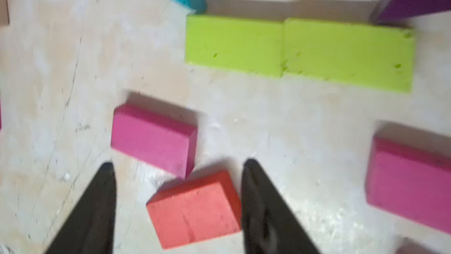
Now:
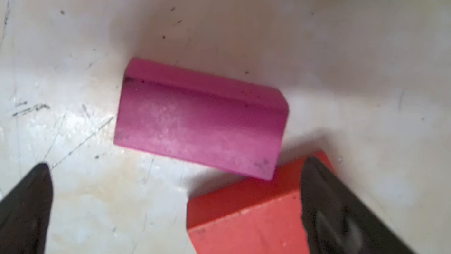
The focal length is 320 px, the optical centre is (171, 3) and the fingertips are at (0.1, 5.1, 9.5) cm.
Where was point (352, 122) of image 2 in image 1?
[241, 153]
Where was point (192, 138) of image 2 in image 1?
[144, 148]
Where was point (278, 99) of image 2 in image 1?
[190, 131]
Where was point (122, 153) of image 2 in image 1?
[122, 158]
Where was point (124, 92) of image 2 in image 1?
[113, 120]
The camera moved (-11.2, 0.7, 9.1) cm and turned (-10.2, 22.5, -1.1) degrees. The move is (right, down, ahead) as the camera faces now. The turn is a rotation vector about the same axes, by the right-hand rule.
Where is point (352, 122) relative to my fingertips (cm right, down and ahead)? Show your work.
Match in image 1: (241, 153)
Lens distortion: small
Without the rotation = (241, 153) rotated by (10.2, -22.5, 1.1) degrees = (111, 87)
Shift in x = 111 - 352 = -241 px
Pixels from centre = 111 - 171 = -60 px
Depth = (focal length × move right - pixels from centre × move ahead) / shift = (320 × (-11.2) - (-60) × 9.1) / (-241) = (-3584 - (-546)) / (-241) = -3038 / (-241) = 12.6 cm
Right of the camera ≈ 7.2 cm
Down from the camera ≈ 4.4 cm
Offset = (right, down, depth) - fingertips = (7.2, 4.4, 12.6) - (0.1, 5.1, 9.5) = (7.1, -0.7, 3.1) cm
Would closing now pinch that exact spot? no
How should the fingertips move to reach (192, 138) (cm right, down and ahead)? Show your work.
Match in image 1: (144, 148)
Lens distortion: small
Without the rotation = (144, 148) rotated by (10.2, -22.5, 1.1) degrees = (9, 94)
Shift in x = 9 - 192 = -183 px
Pixels from centre = 9 - 171 = -162 px
Depth = (focal length × move right - pixels from centre × move ahead) / shift = (320 × (-11.2) - (-162) × 9.1) / (-183) = (-3584 - (-1474.2)) / (-183) = -2109.8 / (-183) = 11.5 cm
Right of the camera ≈ 0.8 cm
Down from the camera ≈ 4.5 cm
Offset = (right, down, depth) - fingertips = (0.8, 4.5, 11.5) - (0.1, 5.1, 9.5) = (0.7, -0.6, 2.0) cm
Would closing now pinch that exact spot? no
